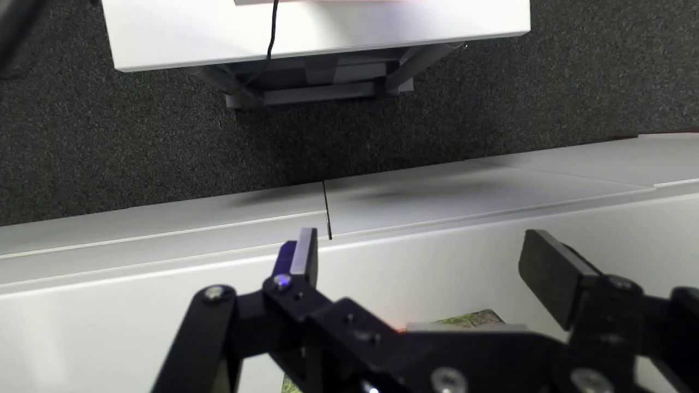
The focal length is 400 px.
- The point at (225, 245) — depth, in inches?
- 19.9 in
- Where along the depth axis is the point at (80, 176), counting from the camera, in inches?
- 51.9 in
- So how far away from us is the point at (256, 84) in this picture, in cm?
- 115.2 cm
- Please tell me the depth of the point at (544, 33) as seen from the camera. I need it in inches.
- 55.9 in
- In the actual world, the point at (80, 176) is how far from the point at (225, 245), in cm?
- 110.2 cm
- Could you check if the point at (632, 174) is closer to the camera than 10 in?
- no
